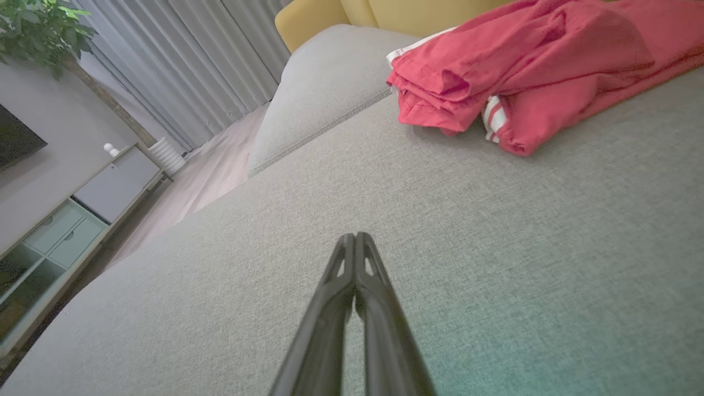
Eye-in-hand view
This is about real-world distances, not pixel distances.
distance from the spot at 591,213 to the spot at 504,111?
8.1 cm
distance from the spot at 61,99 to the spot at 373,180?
373.7 cm
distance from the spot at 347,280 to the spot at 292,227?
17.9 cm
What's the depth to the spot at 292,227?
24.9 cm
